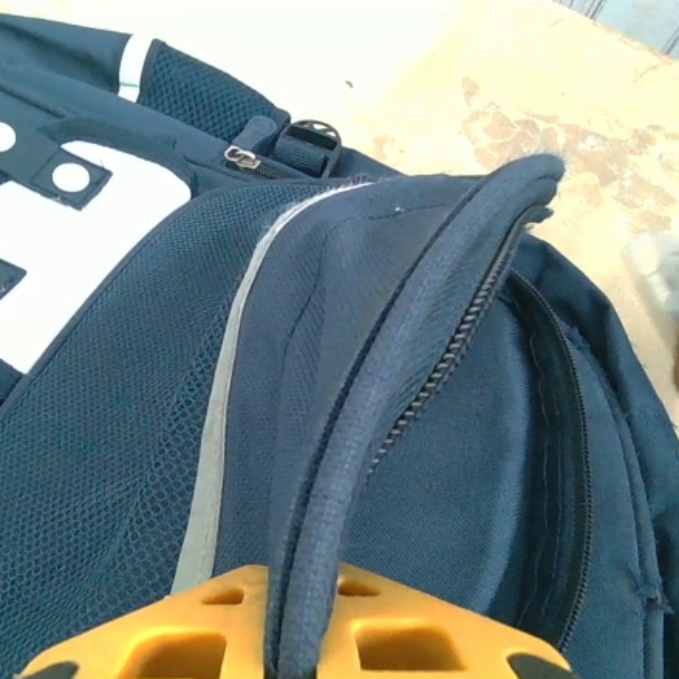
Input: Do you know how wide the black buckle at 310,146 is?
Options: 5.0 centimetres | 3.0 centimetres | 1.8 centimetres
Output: 3.0 centimetres
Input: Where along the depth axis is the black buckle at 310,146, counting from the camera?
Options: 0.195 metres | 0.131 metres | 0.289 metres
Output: 0.289 metres
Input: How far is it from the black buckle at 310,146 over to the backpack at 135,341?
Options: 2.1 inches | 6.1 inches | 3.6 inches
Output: 6.1 inches
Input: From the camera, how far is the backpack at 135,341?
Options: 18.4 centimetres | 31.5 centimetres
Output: 18.4 centimetres
